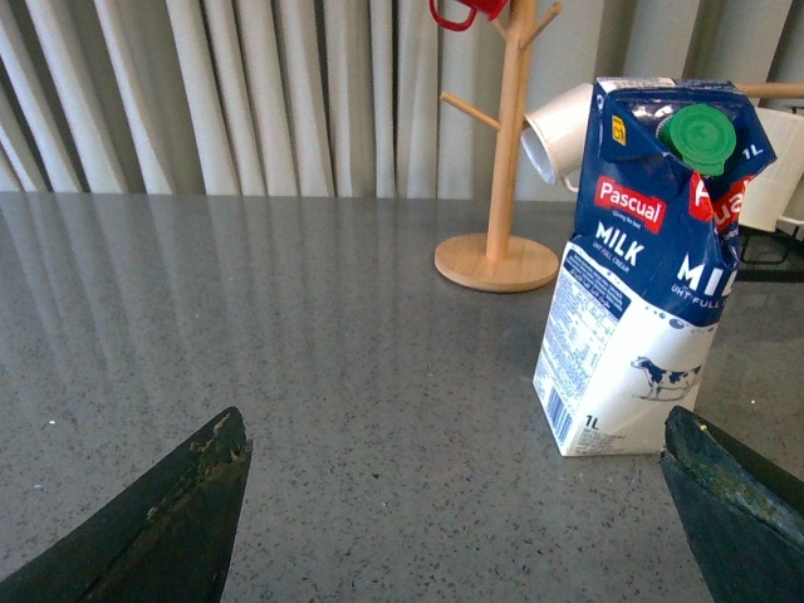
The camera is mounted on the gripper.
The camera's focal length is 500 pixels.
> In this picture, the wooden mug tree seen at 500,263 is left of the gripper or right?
right
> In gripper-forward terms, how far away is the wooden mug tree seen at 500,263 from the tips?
39.0 centimeters
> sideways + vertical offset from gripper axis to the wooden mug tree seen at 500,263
right by 9.2 centimeters / down by 14.6 centimeters
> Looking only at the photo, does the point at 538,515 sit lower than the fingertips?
yes
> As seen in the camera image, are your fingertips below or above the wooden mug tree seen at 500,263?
below
